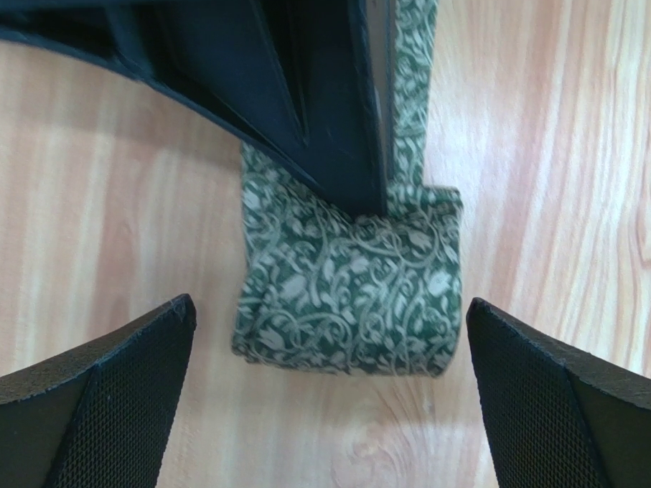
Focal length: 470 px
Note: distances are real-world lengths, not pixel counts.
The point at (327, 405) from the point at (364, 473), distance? around 2.9 centimeters
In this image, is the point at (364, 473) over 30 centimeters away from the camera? no
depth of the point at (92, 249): around 17.0 centimeters
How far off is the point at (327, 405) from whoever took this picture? around 16.9 centimeters
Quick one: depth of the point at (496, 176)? around 16.8 centimeters
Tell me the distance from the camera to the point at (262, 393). around 17.0 centimeters
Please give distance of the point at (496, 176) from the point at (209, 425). around 13.9 centimeters
